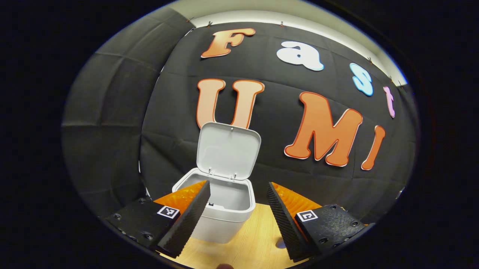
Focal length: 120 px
Find the true width of the white plastic bin lid. Use inches. Tell me briefly. I'd put it at 8.2 inches.
What is the depth value of the white plastic bin lid (inches)? Tell me briefly. Maybe 15.6 inches.
